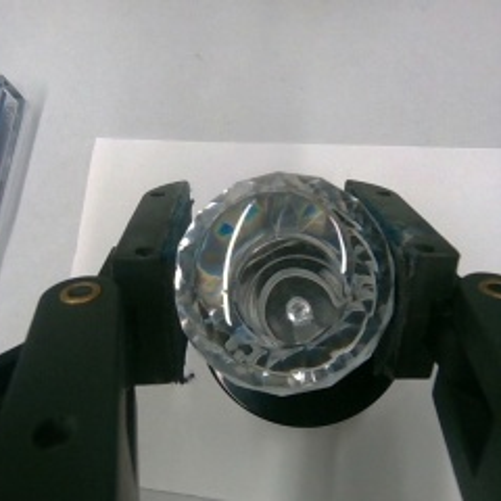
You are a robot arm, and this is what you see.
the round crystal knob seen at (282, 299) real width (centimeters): 4
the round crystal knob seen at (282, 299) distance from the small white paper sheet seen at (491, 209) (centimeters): 8
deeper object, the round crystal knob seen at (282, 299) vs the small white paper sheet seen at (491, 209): small white paper sheet
